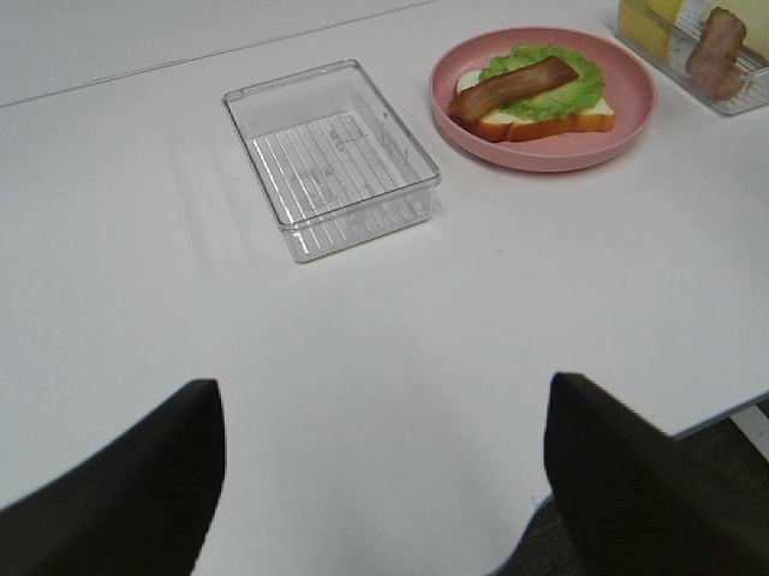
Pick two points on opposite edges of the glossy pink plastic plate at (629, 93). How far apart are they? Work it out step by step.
Real size: about 20.3 cm
Edges: (431, 99), (655, 99)
Size in pixels = 655 - 431 = 224 px
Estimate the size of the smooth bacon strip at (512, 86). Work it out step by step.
Real size: about 12.5 cm
Edges: (450, 113), (567, 64)
Size in pixels = sqrt((567 - 450)^2 + (113 - 64)^2) = 127 px
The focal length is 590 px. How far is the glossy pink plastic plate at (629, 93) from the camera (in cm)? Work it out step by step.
Distance from the camera = focal length * real size / size in pixels = 590 * 20.3 / 224 = 53.5 cm
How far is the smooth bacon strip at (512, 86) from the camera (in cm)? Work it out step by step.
Distance from the camera = focal length * real size / size in pixels = 590 * 12.5 / 127 = 58.1 cm
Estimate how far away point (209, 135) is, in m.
0.58
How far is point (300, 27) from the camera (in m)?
0.71
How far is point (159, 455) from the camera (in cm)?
8.8
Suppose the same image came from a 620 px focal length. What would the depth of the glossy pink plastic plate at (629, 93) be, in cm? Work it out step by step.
Distance from the camera = focal length * real size / size in pixels = 620 * 20.3 / 224 = 56.2 cm
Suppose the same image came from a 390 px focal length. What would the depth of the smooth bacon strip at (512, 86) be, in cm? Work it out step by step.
Distance from the camera = focal length * real size / size in pixels = 390 * 12.5 / 127 = 38.4 cm
